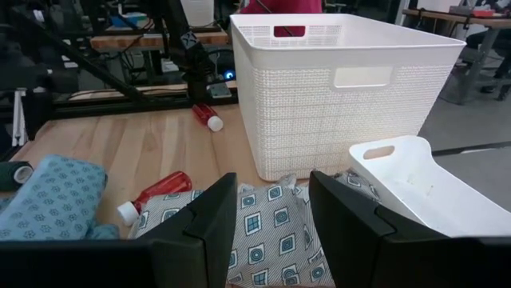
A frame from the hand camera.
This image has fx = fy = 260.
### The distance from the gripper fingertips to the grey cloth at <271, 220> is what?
approx 170 mm

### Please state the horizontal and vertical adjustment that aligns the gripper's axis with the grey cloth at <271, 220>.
right: 7 mm, down: 113 mm

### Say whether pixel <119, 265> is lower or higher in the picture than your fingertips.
lower

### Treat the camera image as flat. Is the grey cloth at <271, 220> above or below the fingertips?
below

